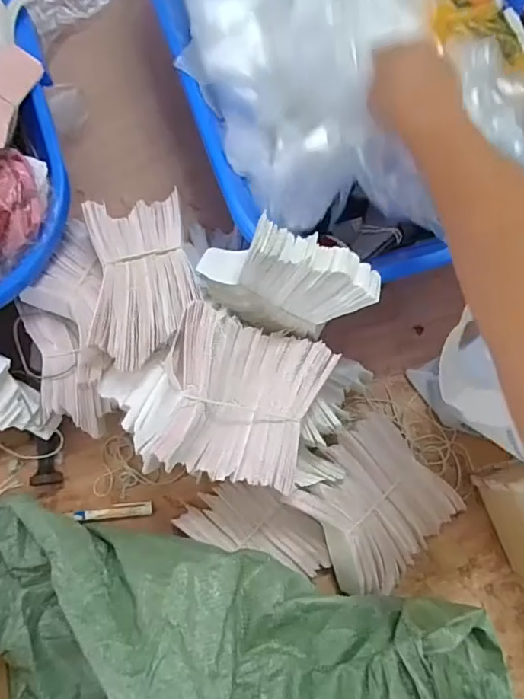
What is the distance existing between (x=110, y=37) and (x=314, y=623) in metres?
0.77

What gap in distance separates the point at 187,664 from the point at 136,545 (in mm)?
117

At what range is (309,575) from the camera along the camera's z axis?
547 mm

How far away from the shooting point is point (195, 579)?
0.47m

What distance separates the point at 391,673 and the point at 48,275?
1.511ft

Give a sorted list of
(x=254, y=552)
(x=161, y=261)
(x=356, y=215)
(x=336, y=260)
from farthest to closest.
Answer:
(x=356, y=215), (x=254, y=552), (x=161, y=261), (x=336, y=260)

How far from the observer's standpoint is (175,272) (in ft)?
1.52

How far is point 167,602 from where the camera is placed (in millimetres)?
455

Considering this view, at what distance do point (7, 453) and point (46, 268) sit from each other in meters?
0.24

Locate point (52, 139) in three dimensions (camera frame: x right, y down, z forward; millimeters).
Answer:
(-202, -202, 493)

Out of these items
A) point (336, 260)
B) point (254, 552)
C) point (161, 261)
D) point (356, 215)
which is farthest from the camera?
point (356, 215)

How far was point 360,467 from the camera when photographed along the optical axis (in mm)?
542

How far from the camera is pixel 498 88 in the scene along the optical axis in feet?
1.66

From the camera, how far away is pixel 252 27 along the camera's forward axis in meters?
0.52

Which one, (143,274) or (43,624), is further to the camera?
(43,624)

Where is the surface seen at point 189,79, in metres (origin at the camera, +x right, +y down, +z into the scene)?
(-0.072, -0.266, 0.504)

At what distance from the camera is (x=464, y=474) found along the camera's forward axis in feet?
1.96

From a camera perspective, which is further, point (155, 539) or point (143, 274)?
point (155, 539)

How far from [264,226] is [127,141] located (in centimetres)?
39.0

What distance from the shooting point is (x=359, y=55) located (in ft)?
1.47

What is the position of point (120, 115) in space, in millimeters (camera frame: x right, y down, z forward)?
(-192, -319, 696)

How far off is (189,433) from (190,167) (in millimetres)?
393

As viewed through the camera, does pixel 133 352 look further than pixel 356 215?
No
